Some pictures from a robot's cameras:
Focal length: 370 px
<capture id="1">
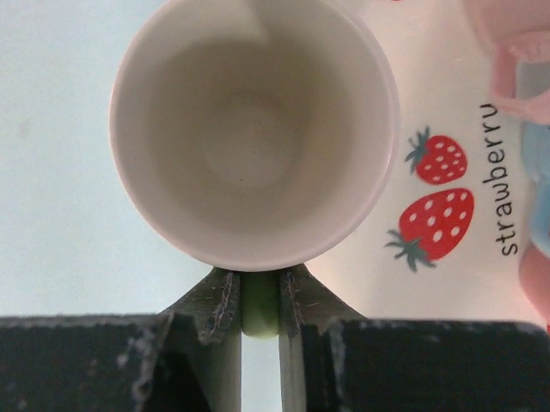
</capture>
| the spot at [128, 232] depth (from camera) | 24 cm |
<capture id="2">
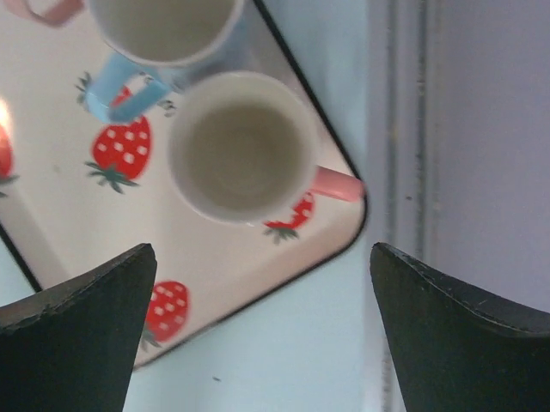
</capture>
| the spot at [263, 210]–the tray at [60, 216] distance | 19 cm |
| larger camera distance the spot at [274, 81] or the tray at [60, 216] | The tray at [60, 216] |
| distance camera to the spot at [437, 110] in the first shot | 24 cm |
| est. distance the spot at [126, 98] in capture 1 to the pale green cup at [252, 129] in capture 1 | 5 cm |
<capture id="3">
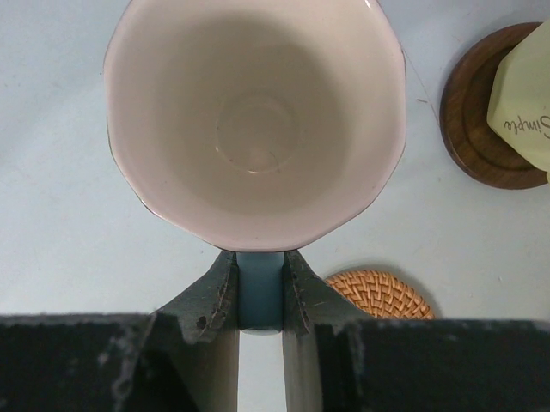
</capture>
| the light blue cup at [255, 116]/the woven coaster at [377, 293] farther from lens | The woven coaster |
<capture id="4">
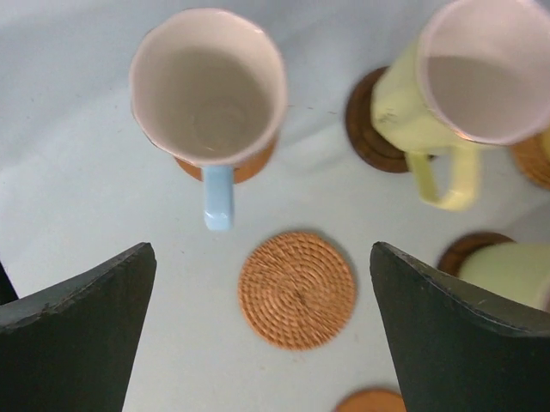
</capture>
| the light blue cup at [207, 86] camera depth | 27 cm |
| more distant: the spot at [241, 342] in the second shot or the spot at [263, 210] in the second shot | The spot at [241, 342] in the second shot |
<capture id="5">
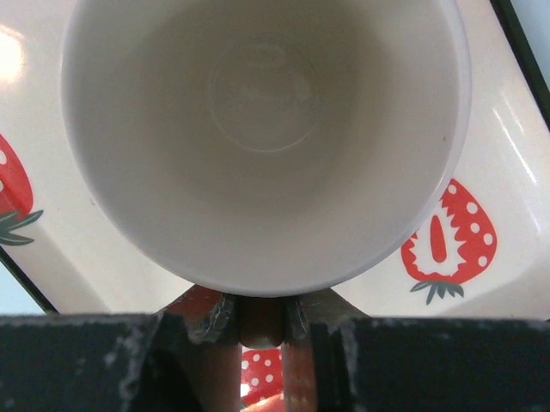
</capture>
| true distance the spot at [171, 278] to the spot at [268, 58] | 13 cm |
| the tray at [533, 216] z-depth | 18 cm |
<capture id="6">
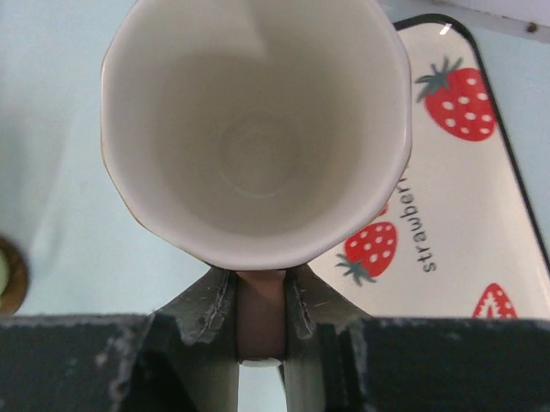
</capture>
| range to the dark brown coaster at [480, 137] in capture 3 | 21 cm |
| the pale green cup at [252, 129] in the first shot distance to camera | 14 cm |
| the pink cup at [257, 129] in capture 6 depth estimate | 16 cm |
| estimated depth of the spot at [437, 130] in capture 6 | 36 cm |
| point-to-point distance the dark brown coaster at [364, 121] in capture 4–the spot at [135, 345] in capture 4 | 25 cm |
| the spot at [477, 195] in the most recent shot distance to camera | 36 cm |
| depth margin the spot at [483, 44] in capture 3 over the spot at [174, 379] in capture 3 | 16 cm |
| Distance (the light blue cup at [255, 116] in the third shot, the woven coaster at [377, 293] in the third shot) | 14 cm |
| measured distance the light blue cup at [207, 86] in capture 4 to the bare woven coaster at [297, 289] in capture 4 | 18 cm |
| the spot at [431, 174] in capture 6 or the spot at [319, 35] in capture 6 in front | The spot at [319, 35] in capture 6 |
